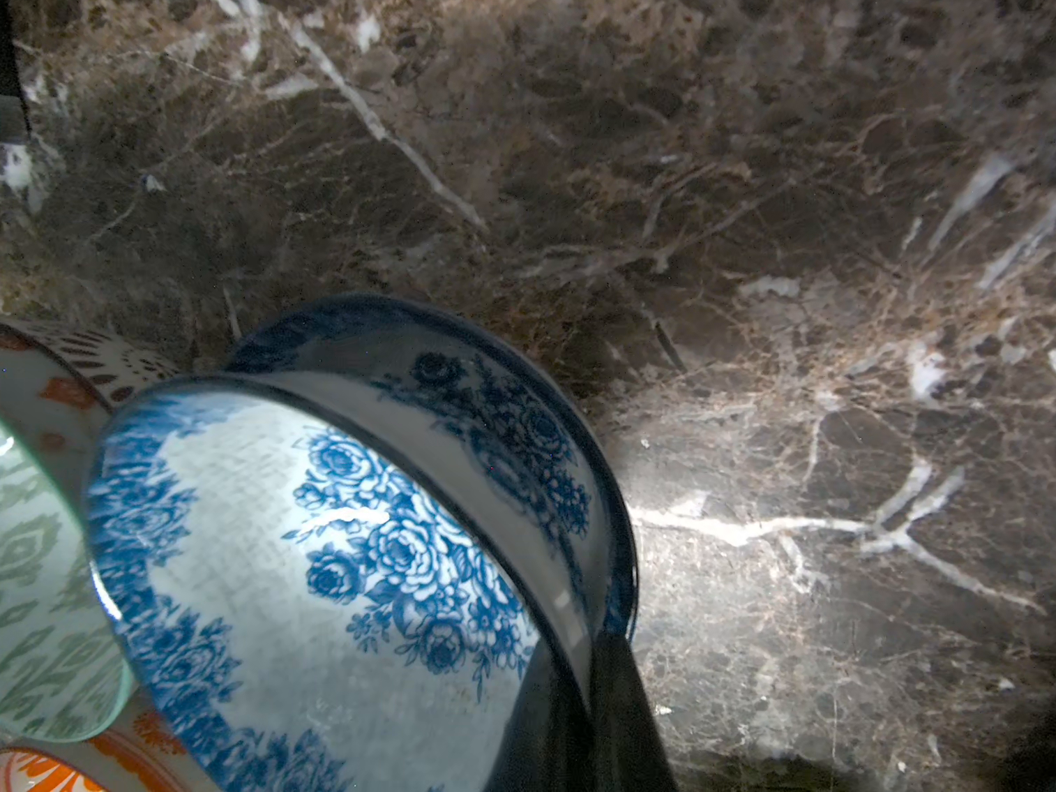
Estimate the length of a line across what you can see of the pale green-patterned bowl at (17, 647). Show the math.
True size ≈ 11.7 cm
Opposite edges: (23, 340), (23, 735)
Size in the image = 735 − 340 = 395 px
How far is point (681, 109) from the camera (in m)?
0.125
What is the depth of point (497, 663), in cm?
13.7
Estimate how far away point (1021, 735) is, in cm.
15.0
